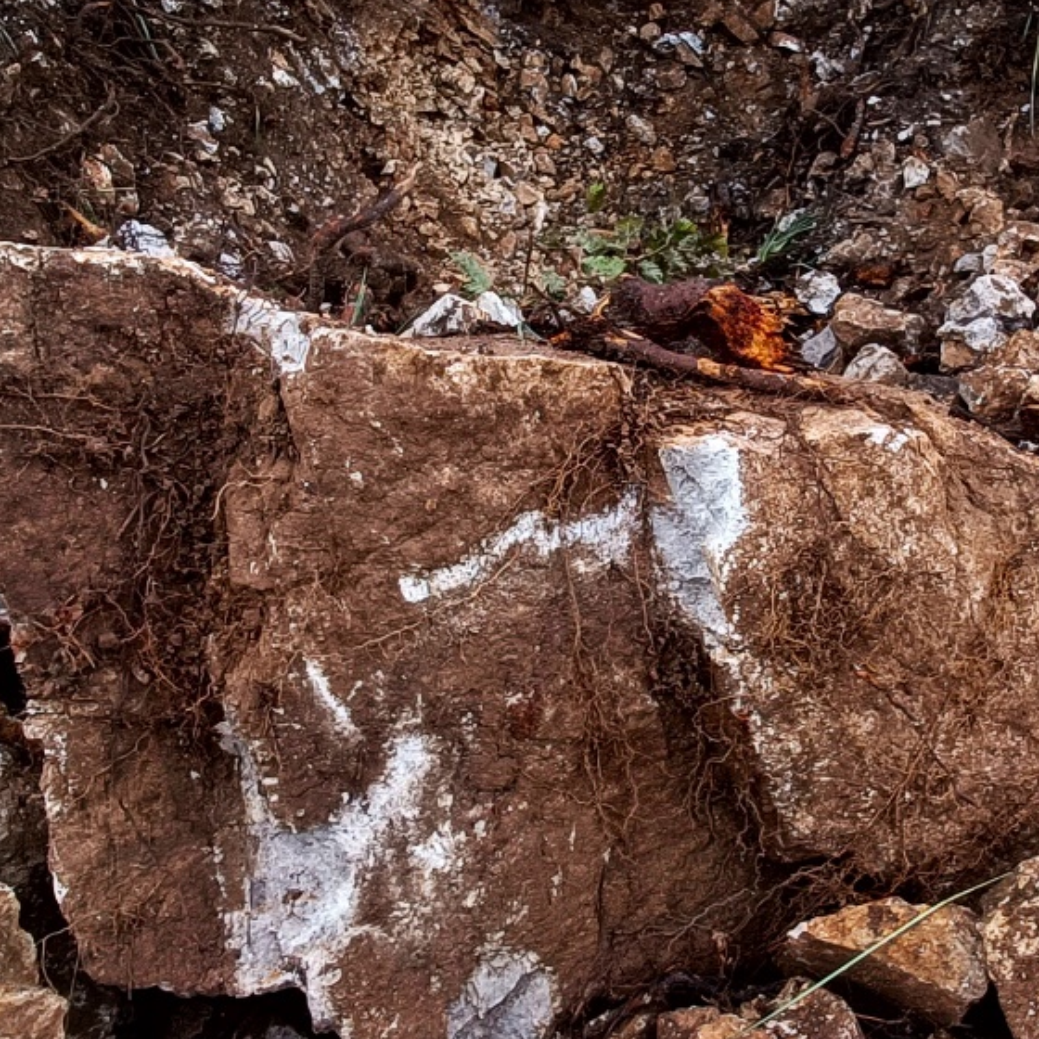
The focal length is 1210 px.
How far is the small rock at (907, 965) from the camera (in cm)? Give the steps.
Endpoints: (793, 927), (984, 995)
Real size: about 33.8 cm
Size in pixels = sqrt((984 - 793)^2 + (995 - 927)^2) = 203 px
Distance from the camera = focal length * real size / size in pixels = 1210 * 33.8 / 203 = 201.5 cm
